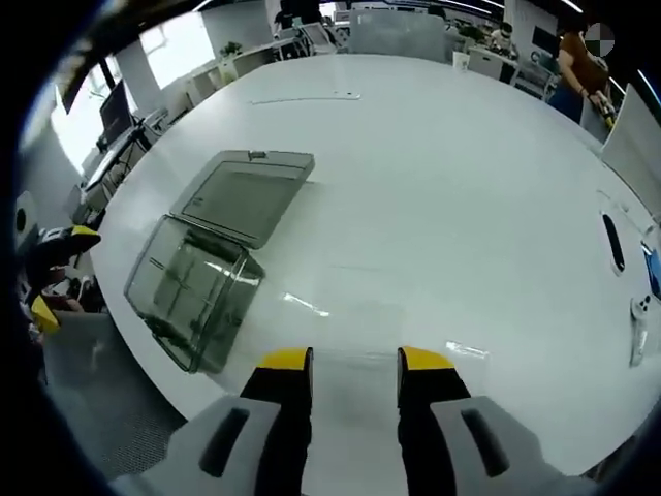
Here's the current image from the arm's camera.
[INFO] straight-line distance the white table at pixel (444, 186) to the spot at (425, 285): 13 cm
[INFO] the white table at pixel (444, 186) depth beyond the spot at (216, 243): 4 cm
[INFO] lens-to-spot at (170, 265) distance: 21 cm
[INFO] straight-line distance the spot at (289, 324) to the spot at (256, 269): 6 cm
